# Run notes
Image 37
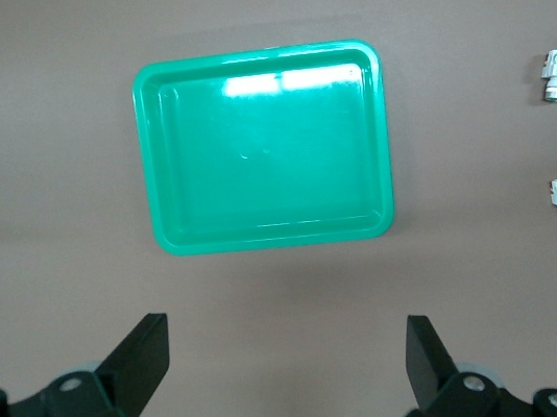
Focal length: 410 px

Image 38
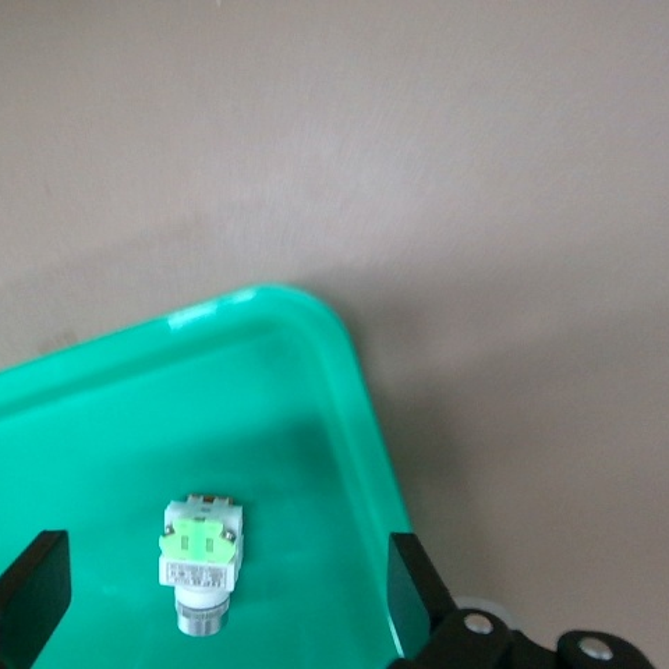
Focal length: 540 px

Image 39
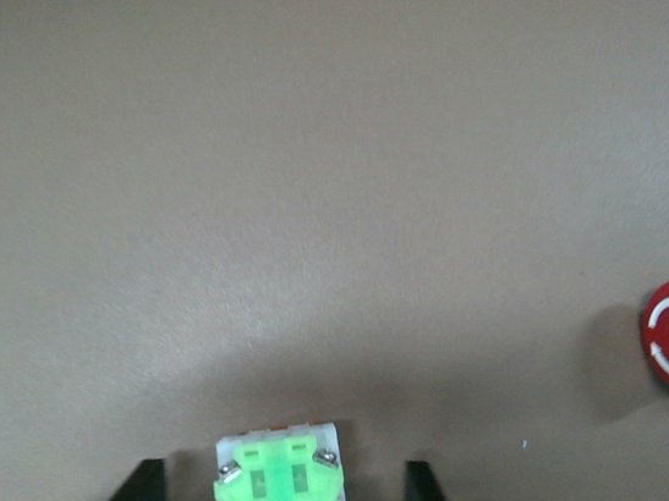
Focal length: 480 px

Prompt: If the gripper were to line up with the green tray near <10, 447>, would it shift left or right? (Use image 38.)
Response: left

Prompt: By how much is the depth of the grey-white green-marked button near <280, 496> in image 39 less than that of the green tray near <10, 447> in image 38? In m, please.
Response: 0.153

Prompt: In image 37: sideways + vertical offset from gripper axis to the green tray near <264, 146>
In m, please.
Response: left by 0.060 / up by 0.061

